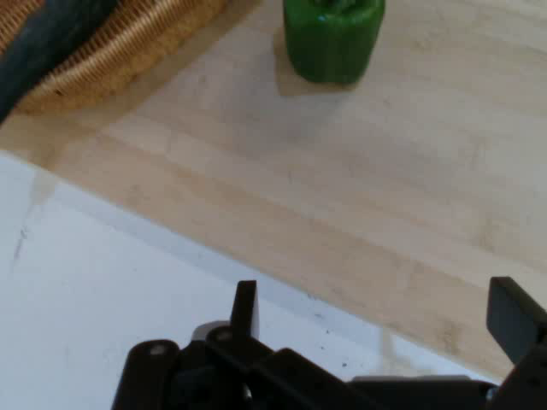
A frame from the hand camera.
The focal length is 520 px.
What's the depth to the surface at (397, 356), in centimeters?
The depth is 32.0cm.
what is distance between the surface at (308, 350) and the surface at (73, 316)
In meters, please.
Around 0.170m, point to point.
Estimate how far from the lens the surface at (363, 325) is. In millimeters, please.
That's 329mm.
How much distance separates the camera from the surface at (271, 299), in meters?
The camera is 0.345m from the surface at (271, 299).
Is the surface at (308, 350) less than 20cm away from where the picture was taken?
No
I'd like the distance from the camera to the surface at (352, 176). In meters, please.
Estimated at 0.359m.
